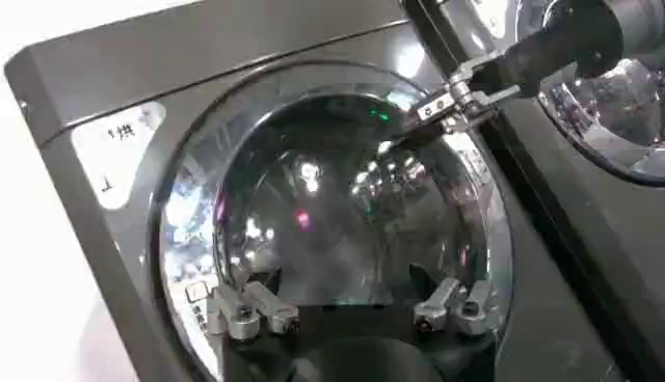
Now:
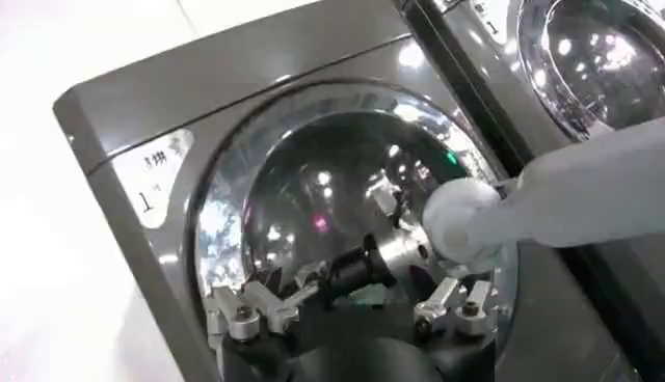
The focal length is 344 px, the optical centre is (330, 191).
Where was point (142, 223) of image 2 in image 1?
[101, 203]
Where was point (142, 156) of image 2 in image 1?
[106, 128]
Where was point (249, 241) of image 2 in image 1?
[224, 234]
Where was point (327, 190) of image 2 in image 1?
[312, 182]
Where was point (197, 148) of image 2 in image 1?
[169, 124]
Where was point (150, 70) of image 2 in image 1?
[120, 35]
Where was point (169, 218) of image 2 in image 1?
[132, 199]
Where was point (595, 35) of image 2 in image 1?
hidden
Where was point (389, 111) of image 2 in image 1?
[381, 97]
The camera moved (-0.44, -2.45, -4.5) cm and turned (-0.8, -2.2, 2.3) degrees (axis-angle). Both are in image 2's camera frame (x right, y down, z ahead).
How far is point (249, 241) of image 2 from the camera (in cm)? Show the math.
In image 1: (224, 234)
Lens distortion: small
With the camera's turn undone = (224, 234) rotated by (0.8, 2.2, -2.3) degrees = (240, 233)
Shift in x = 240 - 249 = -9 px, too small to triangulate
Depth: about 50.9 cm
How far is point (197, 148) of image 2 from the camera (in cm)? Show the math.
In image 1: (169, 124)
Lens distortion: small
With the camera's turn undone = (169, 124) rotated by (0.8, 2.2, -2.3) degrees = (182, 126)
Shift in y = 126 - 148 = -22 px
Pixels from centre = 126 - 191 = -65 px
Depth = (focal length * move down - pixels from centre * move ahead) / shift = (344 * (-2.45) - (-65) * (-4.5)) / (-22) = (-842.8 - 292.5) / (-22) = -1135.3 / (-22) = 51.6 cm
